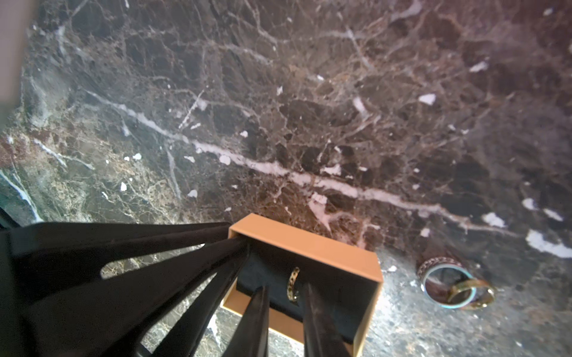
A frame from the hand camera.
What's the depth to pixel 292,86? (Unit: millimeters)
Looking through the camera, pixel 292,86 is about 109 mm away.
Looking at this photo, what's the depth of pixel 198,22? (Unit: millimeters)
Looking through the camera, pixel 198,22 is about 119 mm away.
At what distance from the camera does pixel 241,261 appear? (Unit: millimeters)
From the viewpoint of this photo, pixel 241,261 is 108 mm away.
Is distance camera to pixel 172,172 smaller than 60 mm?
no
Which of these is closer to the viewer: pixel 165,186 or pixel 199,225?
When pixel 165,186 and pixel 199,225 are compared by distance to the camera, the closer is pixel 199,225.
